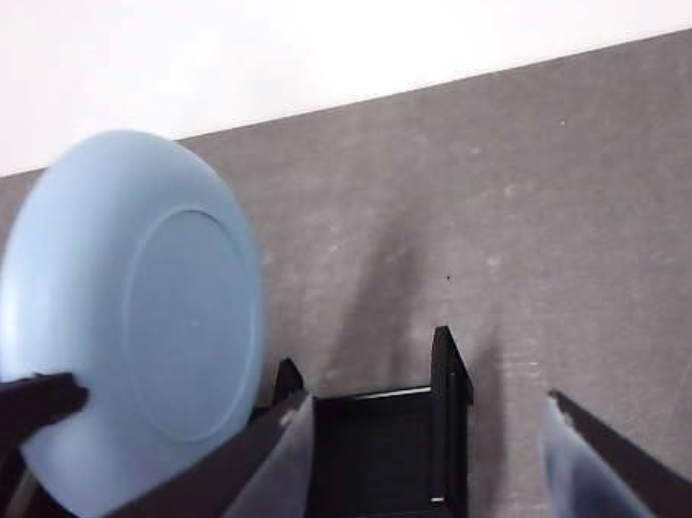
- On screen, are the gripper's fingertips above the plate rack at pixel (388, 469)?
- Yes
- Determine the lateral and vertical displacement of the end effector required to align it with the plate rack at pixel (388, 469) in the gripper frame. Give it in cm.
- Left 3 centimetres and down 22 centimetres
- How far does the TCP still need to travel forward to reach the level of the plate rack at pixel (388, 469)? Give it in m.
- Approximately 0.27 metres
